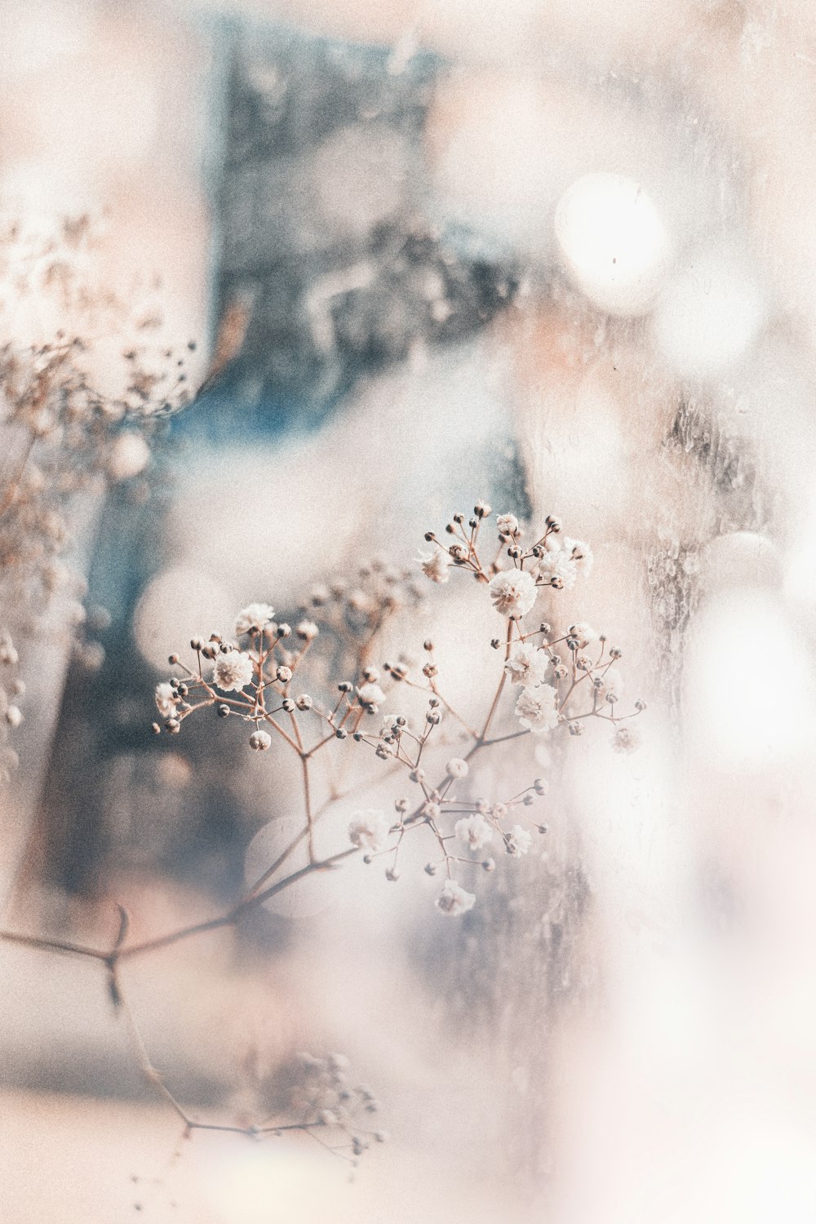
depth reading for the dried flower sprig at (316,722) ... 6.2 inches
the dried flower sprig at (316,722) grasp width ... 2.6 inches
